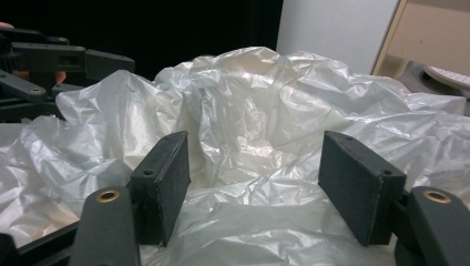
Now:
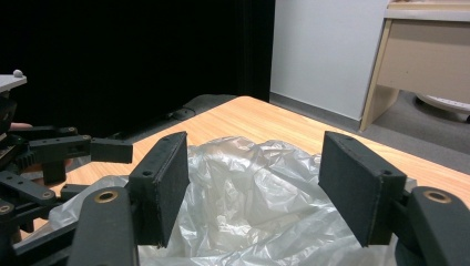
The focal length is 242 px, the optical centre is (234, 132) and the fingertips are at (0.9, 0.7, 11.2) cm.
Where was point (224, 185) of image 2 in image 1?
[244, 105]
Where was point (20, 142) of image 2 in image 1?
[2, 41]
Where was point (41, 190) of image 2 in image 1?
[29, 85]
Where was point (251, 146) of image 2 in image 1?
[276, 59]
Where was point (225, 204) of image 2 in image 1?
[245, 125]
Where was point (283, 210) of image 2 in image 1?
[312, 127]
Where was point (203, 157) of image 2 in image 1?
[222, 73]
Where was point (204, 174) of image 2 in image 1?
[224, 91]
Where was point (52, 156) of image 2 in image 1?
[41, 64]
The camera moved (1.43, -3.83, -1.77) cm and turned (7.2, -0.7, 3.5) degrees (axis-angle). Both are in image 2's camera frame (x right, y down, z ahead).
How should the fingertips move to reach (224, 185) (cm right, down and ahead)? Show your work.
Match in image 1: (244, 105)
Lens distortion: small
Corrected for the turn = (244, 105) rotated by (-7.2, 0.7, -3.5) degrees = (246, 135)
Parallax in y = 135 - 185 = -50 px
Pixels from centre = 135 - 132 = 3 px
Depth = (focal length * move down - pixels from centre * move ahead) / parallax = (242 * (-3.83) - 3 * (-1.77)) / (-50) = (-926.86 - (-5.31)) / (-50) = -921.55 / (-50) = 18.4 cm
Right of the camera = (x - centre x) * depth / focal length = (224 - 234) * 18.4 / 242 = -0.8 cm
Down from the camera = (y - centre y) * depth / focal length = (185 - 132) * 18.4 / 242 = 4.0 cm
Offset = (right, down, depth) - fingertips = (-0.8, 4.0, 18.4) - (0.9, 0.7, 11.2) = (-1.7, 3.3, 7.2) cm
Between the fingers? no
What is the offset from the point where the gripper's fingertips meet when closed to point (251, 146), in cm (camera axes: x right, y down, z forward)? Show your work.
Match in image 1: (276, 59)
Lens distortion: small
Corrected for the turn = (276, 59) rotated by (-7.2, 0.7, -3.5) degrees = (274, 89)
Parallax in y = 89 - 146 = -57 px
Pixels from centre = 89 - 132 = -43 px
Depth = (focal length * move down - pixels from centre * move ahead) / parallax = (242 * (-3.83) - (-43) * (-1.77)) / (-57) = (-926.86 - 76.11) / (-57) = -1002.97 / (-57) = 17.6 cm
Right of the camera = (x - centre x) * depth / focal length = (251 - 234) * 17.6 / 242 = 1.2 cm
Down from the camera = (y - centre y) * depth / focal length = (146 - 132) * 17.6 / 242 = 1.0 cm
Offset = (right, down, depth) - fingertips = (1.2, 1.0, 17.6) - (0.9, 0.7, 11.2) = (0.3, 0.3, 6.4) cm
Between the fingers? no
